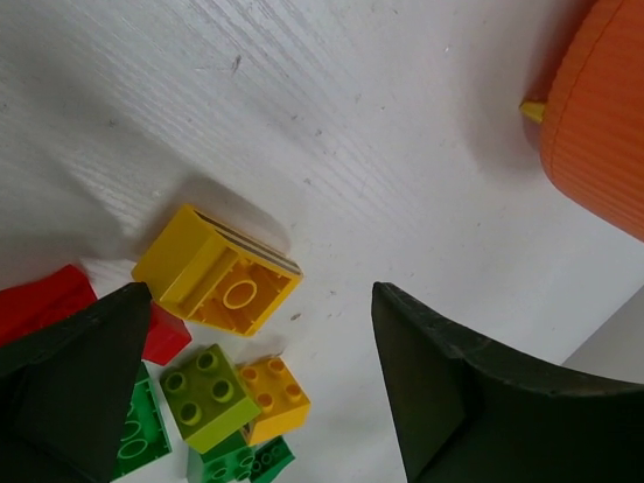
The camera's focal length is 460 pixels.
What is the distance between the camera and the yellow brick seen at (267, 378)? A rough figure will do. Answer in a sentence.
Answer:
Its depth is about 227 mm.
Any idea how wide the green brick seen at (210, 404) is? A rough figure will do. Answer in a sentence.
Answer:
I'd say 31 mm.
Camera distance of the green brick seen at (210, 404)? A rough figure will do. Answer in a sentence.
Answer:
It's about 190 mm away.
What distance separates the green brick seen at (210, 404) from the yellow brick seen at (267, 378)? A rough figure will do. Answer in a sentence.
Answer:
They're about 44 mm apart.
